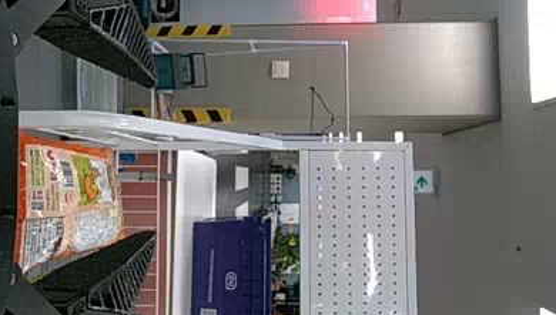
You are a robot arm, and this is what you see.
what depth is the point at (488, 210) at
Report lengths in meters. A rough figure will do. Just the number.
2.2
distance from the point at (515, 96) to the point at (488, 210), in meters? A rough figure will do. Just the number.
0.8
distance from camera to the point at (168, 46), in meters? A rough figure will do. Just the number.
2.3
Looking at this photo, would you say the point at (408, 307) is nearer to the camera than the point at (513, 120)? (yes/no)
Yes
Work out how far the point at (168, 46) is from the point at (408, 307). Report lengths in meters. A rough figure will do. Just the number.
2.3
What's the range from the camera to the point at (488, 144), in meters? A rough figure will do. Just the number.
2.2
